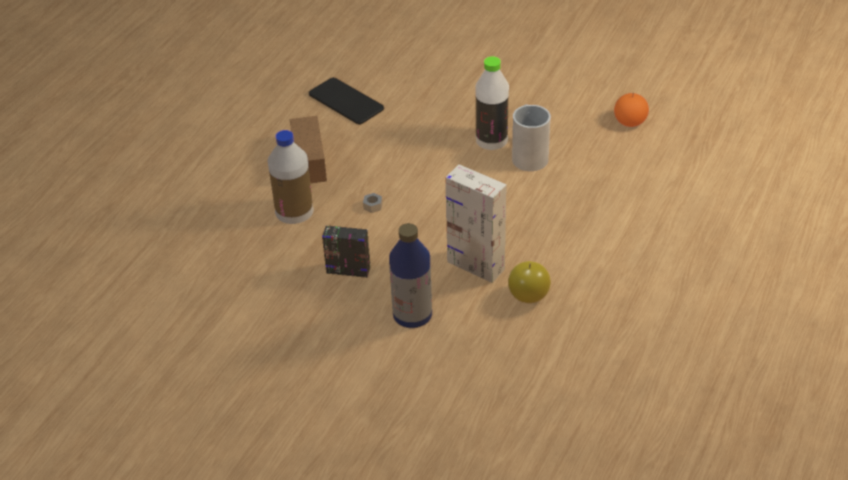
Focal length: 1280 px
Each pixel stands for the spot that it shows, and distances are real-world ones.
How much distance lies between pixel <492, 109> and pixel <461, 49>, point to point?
About 1.1 ft apart.

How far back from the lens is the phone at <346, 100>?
Somewhere near 8.2 ft.

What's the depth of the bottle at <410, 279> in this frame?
Somewhere near 6.6 ft.

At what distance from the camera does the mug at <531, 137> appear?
Around 7.5 ft.

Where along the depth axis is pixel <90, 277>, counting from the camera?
Close to 7.2 ft.

